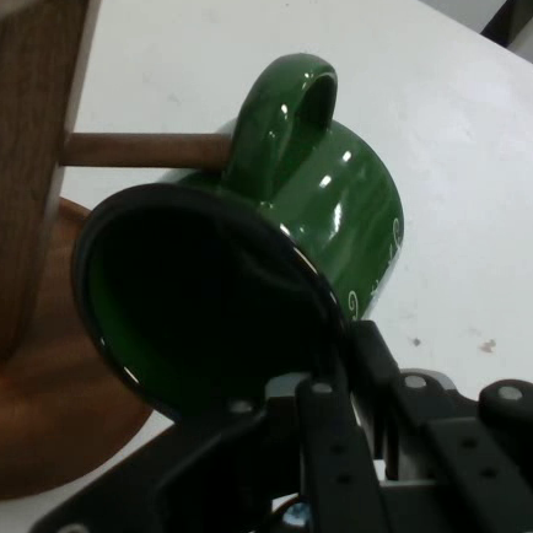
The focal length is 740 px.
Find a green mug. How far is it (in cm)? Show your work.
Position in the image: (216, 281)
Edge pixels: (111, 364), (372, 151)
Apparent size = √((372 − 111)² + (364 − 151)²) = 337 px
Physical size ≈ 10.4 cm
Depth = focal length × physical size / apparent size = 740 × 10.4 / 337 = 22.8 cm
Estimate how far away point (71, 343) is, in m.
0.325
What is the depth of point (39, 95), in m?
0.203
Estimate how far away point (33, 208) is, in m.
0.239
